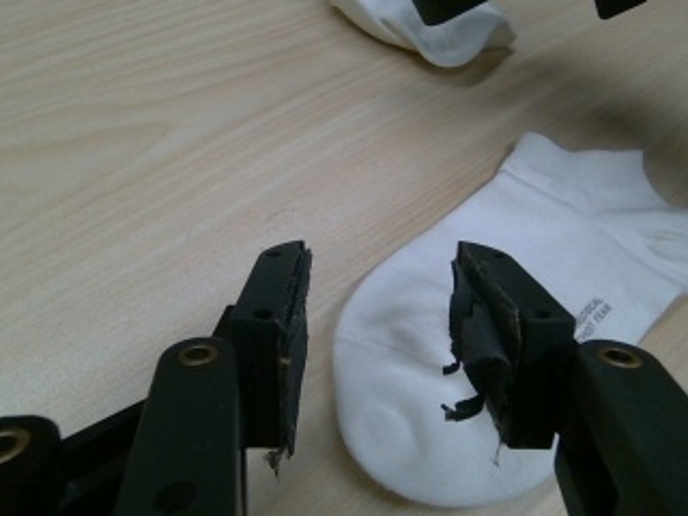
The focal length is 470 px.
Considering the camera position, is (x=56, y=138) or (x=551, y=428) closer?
(x=551, y=428)

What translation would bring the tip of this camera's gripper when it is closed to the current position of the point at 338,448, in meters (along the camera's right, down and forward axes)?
(-0.011, 0.046, 0.017)

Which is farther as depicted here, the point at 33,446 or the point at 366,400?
the point at 366,400

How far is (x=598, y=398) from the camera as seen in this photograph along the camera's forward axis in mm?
63

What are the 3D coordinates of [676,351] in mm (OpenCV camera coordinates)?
(121, 34, 170)

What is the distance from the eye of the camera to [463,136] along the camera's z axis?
0.214 meters

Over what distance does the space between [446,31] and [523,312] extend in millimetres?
204

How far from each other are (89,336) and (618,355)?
0.433 feet

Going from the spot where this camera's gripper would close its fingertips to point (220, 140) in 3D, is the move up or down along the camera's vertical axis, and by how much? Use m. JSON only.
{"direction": "up", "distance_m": 0.054}

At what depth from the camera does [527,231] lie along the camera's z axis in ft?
0.596

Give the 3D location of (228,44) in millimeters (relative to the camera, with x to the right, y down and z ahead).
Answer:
(-54, -101, 219)

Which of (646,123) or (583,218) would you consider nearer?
(583,218)

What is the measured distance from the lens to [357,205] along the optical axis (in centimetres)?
18.0

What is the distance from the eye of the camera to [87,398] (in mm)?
125

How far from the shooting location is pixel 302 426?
0.131 meters

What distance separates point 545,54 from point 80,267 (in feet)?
0.860

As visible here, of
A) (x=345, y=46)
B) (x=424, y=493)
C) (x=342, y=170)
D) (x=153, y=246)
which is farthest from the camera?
(x=345, y=46)

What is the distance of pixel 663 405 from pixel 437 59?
0.204 metres

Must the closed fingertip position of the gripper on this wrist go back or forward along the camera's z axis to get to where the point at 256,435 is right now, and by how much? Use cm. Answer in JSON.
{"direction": "back", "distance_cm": 3.7}

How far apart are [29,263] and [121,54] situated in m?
0.108

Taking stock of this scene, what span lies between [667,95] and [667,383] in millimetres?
273

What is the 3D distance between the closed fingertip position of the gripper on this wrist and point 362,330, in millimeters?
35

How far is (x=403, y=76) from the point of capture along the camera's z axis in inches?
9.07

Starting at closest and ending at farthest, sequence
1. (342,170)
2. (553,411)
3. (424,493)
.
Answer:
(553,411), (424,493), (342,170)

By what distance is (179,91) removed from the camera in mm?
196

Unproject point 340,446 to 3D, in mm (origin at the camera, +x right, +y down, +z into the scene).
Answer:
(-1, 53, 131)

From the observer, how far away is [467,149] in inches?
8.24
